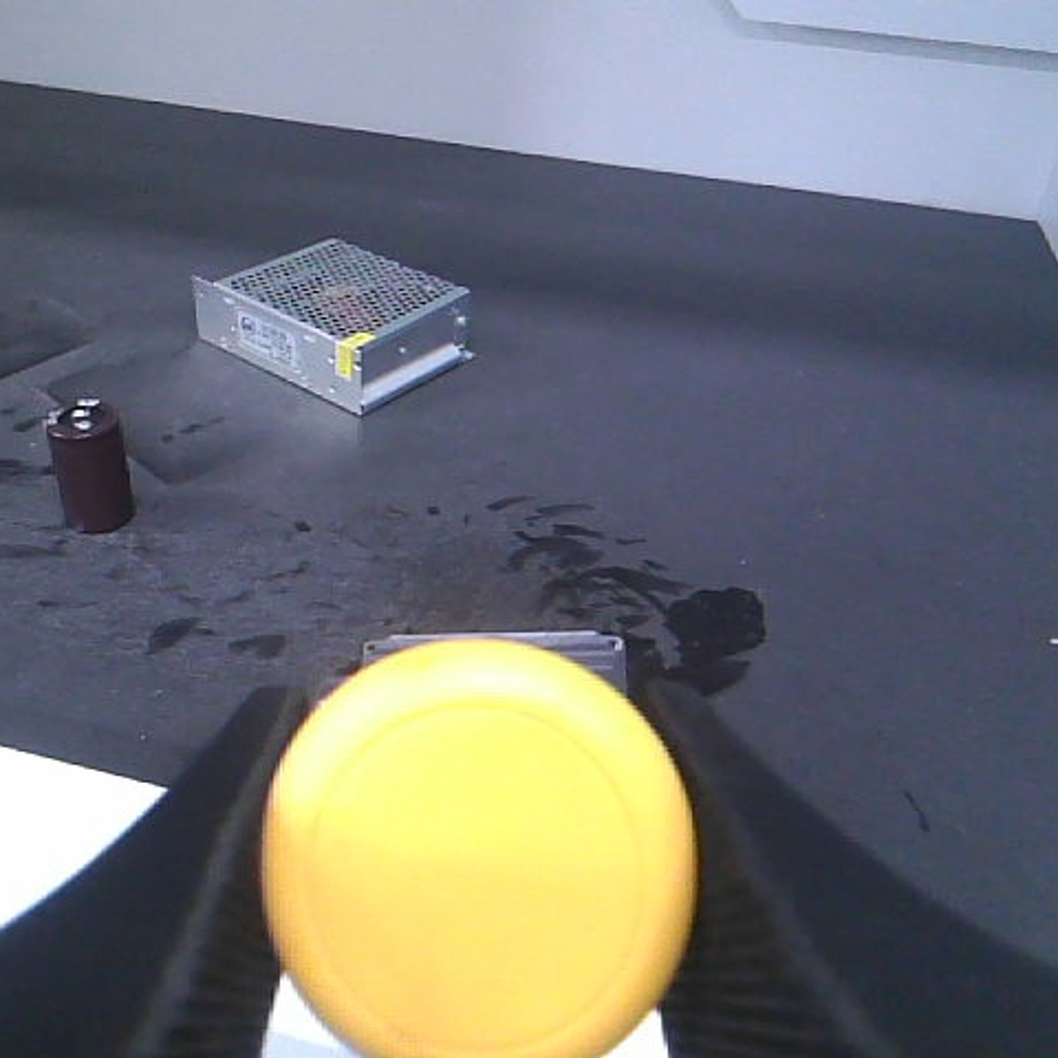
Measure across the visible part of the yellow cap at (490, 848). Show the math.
True span ≈ 3.7 cm
Edge pixels: (263, 848), (695, 848)
Apparent span = 695 − 263 = 432 px
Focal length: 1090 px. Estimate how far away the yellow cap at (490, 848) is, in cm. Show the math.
Distance from the camera = focal length × true span / apparent span = 1090 × 3.7 / 432 = 9.3 cm
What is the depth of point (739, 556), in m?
0.489
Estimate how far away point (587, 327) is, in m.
0.675
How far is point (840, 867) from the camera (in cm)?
8.1
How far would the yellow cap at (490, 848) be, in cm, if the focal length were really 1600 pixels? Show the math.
Distance from the camera = focal length × true span / apparent span = 1600 × 3.7 / 432 = 13.7 cm
